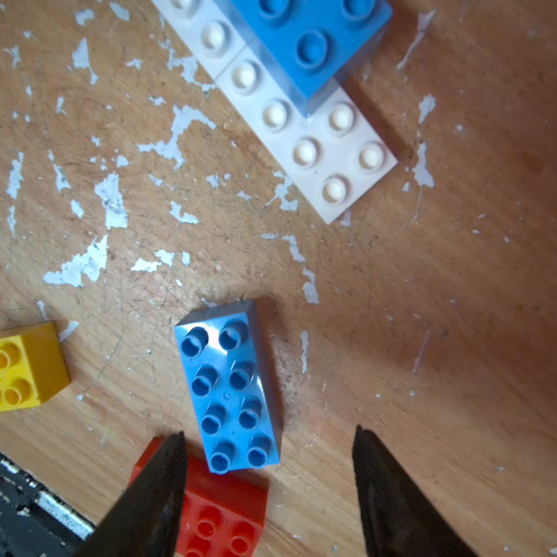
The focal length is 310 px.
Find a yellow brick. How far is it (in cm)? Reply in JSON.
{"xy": [15, 366], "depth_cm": 14.0}
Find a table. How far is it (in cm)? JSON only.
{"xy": [508, 289], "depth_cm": 13.3}
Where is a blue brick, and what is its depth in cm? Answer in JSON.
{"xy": [232, 390], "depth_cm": 12.8}
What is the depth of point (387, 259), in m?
0.136
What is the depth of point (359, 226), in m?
0.135
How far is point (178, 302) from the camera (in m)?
0.149
